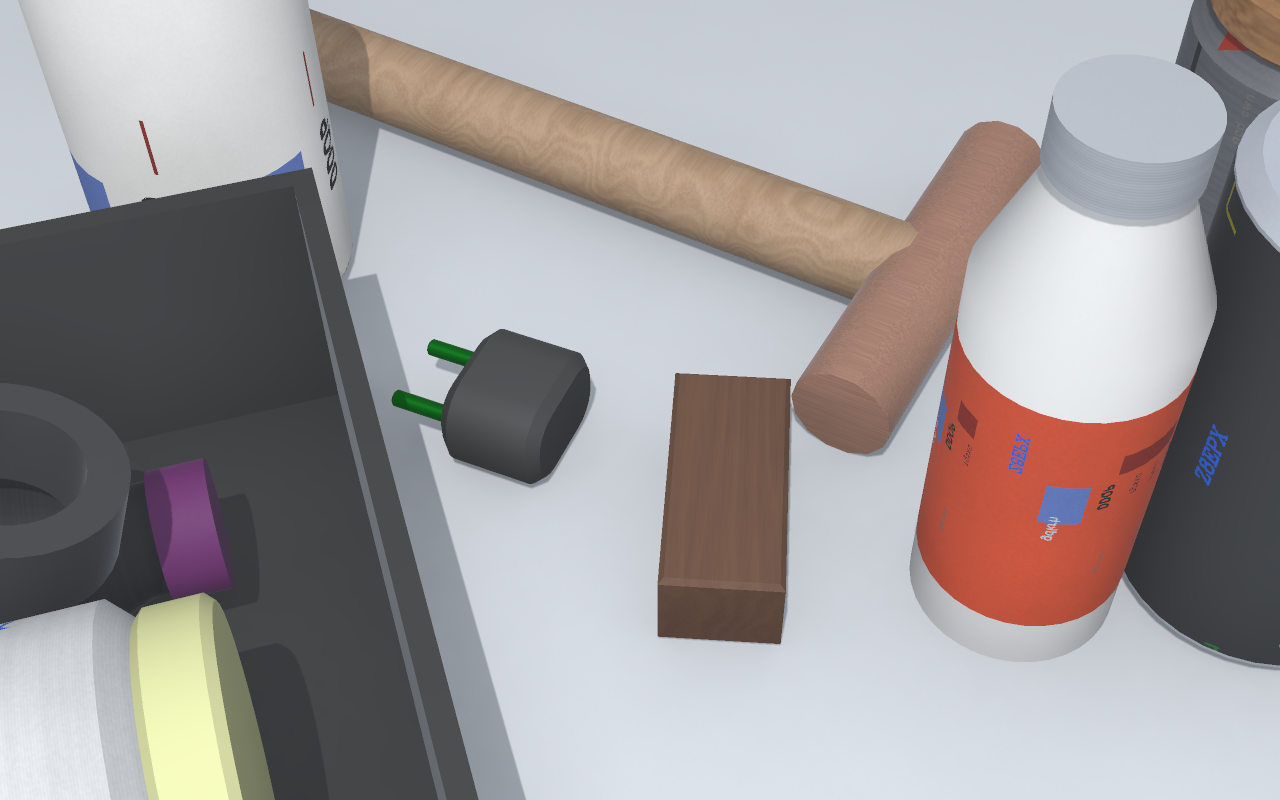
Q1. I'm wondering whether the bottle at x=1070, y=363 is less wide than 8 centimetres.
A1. Yes.

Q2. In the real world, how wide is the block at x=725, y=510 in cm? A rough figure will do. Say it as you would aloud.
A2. Three centimetres.

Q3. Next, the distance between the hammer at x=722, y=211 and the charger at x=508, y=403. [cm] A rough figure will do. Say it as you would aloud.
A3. Nine centimetres.

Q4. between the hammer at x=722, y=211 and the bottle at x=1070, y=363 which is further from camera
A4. The hammer.

